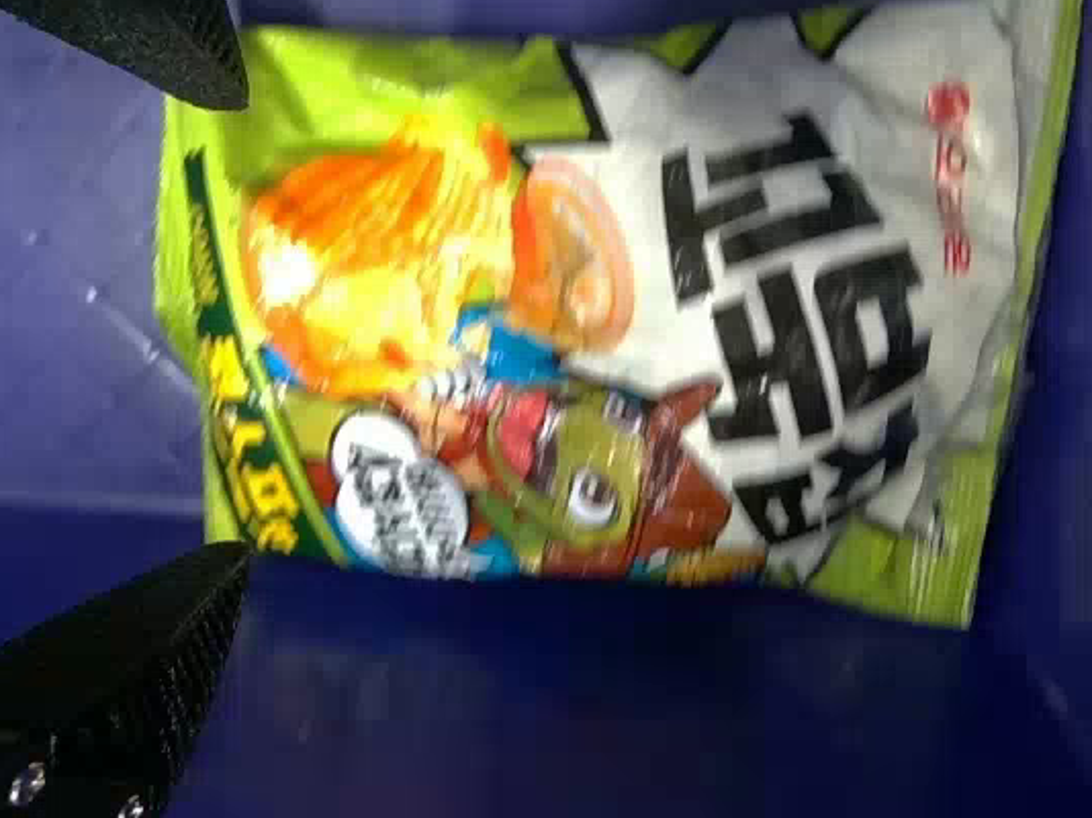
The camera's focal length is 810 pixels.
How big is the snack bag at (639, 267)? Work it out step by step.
Actual size ≈ 22.6 cm
Edge pixels: (160, 225), (1024, 302)
Size in the image = sqrt((1024 - 160)^2 + (302 - 225)^2) = 867 px
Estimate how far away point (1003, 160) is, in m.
0.188
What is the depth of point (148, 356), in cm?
26.8
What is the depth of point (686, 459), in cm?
19.7
